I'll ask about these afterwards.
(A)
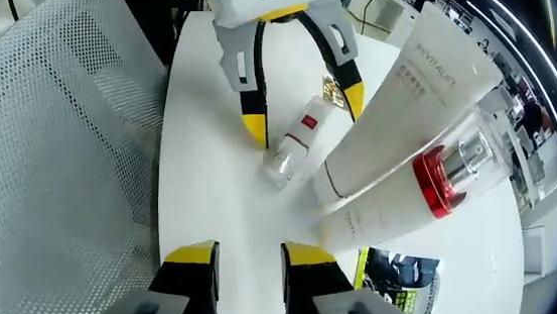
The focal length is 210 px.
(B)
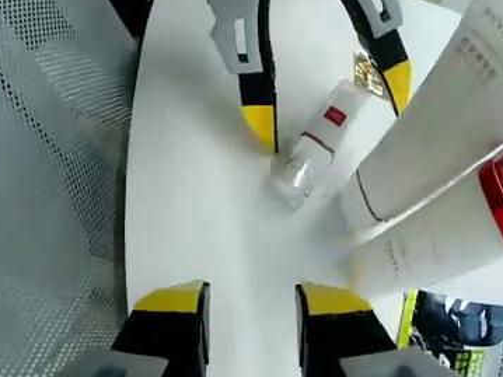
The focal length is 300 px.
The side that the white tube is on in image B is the right.
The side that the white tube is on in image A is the right.
